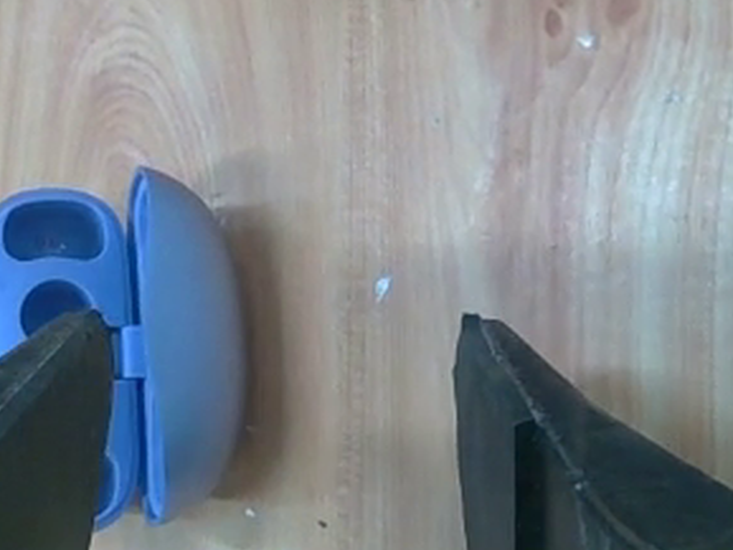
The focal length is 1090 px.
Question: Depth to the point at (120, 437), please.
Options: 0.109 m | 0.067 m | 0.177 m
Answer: 0.177 m

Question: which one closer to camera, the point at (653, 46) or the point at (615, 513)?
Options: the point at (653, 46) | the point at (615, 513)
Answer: the point at (615, 513)

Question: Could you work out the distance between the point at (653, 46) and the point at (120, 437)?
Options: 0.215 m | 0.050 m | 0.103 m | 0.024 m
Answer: 0.103 m

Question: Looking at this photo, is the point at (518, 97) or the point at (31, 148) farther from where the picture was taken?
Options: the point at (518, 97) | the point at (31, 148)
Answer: the point at (31, 148)

